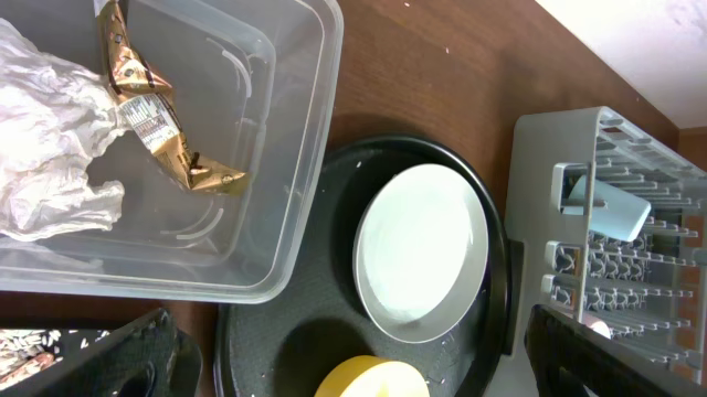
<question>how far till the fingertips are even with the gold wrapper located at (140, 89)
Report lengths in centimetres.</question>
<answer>about 15.3 centimetres</answer>
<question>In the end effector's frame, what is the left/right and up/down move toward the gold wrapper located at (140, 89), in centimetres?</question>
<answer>left: 12.9 centimetres, up: 3.7 centimetres</answer>
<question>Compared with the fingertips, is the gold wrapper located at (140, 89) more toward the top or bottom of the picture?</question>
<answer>top</answer>
